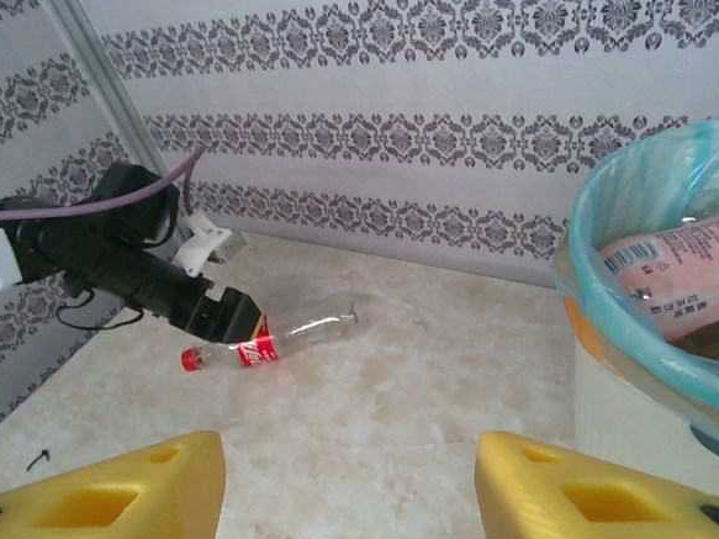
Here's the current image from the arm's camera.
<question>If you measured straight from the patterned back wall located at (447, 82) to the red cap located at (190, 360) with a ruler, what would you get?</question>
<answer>47.4 centimetres</answer>
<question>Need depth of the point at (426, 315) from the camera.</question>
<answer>66.9 centimetres</answer>
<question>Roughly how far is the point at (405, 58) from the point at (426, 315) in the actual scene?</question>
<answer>32.7 centimetres</answer>
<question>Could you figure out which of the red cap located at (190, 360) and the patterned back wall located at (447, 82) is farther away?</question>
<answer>the red cap</answer>
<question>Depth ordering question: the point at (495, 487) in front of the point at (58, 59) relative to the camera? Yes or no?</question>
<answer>yes</answer>
